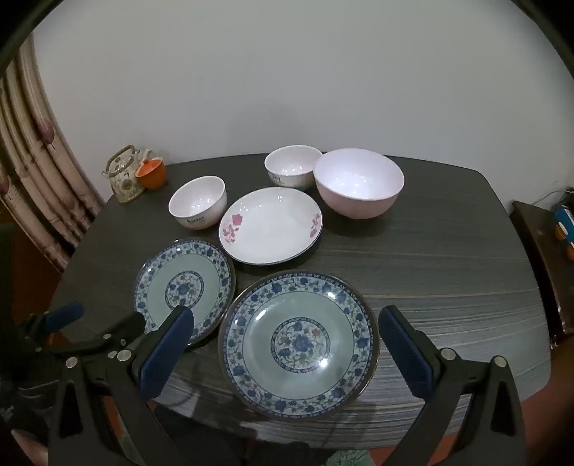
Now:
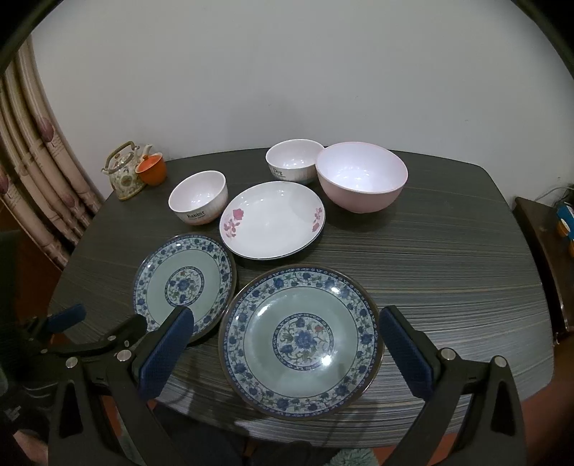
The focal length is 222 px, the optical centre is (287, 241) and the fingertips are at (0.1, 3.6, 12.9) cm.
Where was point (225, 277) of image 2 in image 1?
[224, 281]
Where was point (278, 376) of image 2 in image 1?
[276, 378]
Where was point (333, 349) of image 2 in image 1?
[330, 353]
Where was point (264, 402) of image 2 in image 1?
[262, 404]
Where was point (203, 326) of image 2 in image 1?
[203, 329]
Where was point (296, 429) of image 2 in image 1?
[294, 431]
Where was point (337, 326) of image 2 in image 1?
[334, 330]
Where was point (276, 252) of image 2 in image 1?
[274, 257]
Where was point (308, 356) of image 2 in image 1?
[305, 359]
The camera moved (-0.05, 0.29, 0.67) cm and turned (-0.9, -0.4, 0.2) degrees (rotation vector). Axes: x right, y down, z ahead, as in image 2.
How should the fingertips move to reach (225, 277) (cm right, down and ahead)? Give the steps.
In image 1: (224, 281)
Lens distortion: small
Corrected for the turn = (224, 281) rotated by (0.9, 0.4, -0.2) degrees = (226, 278)
Disparity in x = 226 - 225 = 1 px, too small to triangulate
Depth by eye ~ 30.1 cm
Right of the camera ~ -8.9 cm
Down from the camera ~ 5.0 cm
Offset = (right, down, depth) - fingertips = (-8.9, 5.0, 30.1) - (0.1, 3.6, 12.9) = (-9.0, 1.4, 17.2) cm
Would the fingertips close on that exact spot? no
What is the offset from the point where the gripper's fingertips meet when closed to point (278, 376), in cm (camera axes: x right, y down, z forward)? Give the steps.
In image 1: (276, 378)
Lens distortion: too large to triangulate
Depth by eye ~ 21.8 cm
Right of the camera ~ -1.1 cm
Down from the camera ~ 15.4 cm
Offset = (right, down, depth) - fingertips = (-1.1, 15.4, 21.8) - (0.1, 3.6, 12.9) = (-1.2, 11.8, 8.9) cm
Would the fingertips close on that exact spot? no
